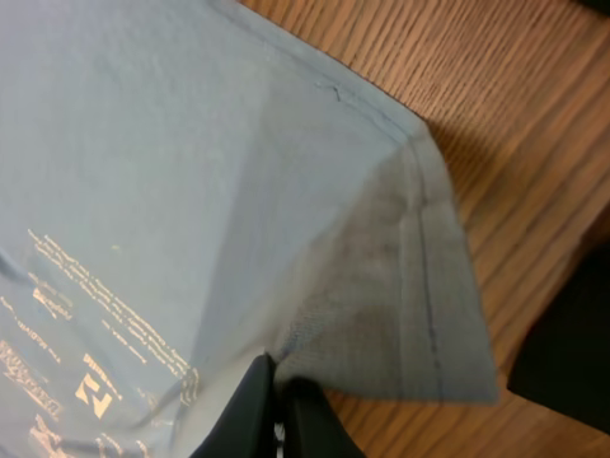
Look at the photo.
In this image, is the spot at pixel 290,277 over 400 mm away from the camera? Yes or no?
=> No.
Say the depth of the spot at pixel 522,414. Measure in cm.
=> ~22.4 cm.
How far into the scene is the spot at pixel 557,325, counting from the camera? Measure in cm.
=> ~20.2 cm.
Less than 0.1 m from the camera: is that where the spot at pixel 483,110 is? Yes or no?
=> No.
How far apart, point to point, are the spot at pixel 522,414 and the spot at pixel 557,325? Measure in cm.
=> ~5.7 cm.
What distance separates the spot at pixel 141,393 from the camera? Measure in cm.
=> ~35.6 cm.
